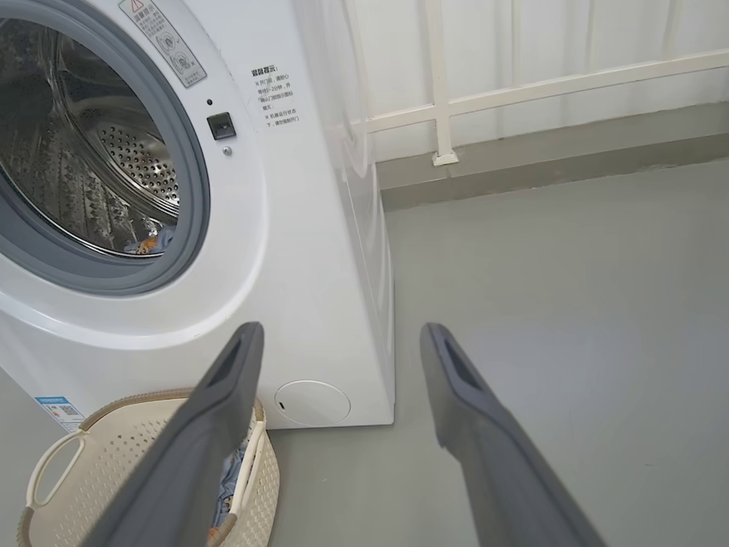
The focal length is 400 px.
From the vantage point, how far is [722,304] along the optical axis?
659 mm

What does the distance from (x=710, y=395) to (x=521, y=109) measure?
0.919m

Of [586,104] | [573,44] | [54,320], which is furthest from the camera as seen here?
[586,104]

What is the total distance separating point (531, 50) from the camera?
1037mm

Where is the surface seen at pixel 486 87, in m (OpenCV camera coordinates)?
(0.323, -0.497, 1.090)

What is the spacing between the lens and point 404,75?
105.5 cm

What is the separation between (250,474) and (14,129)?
514 mm

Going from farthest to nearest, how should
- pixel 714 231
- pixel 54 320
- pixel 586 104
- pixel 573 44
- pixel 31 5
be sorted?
pixel 586 104, pixel 573 44, pixel 714 231, pixel 54 320, pixel 31 5

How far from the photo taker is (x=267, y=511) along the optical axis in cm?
45.2

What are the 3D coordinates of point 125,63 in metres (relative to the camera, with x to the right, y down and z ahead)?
(-0.199, -0.176, 0.311)

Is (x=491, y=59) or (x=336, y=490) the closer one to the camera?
(x=336, y=490)

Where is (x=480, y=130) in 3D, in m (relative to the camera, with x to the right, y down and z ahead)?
(0.344, -0.426, 1.222)

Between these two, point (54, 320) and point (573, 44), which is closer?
point (54, 320)

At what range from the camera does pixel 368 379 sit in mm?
501

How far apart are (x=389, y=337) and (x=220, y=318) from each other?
252 mm

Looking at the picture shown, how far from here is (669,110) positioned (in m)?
1.177

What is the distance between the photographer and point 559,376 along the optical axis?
60.6cm

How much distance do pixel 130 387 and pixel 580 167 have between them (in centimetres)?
112.3

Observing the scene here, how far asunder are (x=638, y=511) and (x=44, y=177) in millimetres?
819

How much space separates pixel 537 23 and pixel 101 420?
1.230 metres

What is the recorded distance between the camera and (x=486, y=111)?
1193mm

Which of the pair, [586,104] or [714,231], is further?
[586,104]

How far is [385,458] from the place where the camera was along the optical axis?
54.5 centimetres
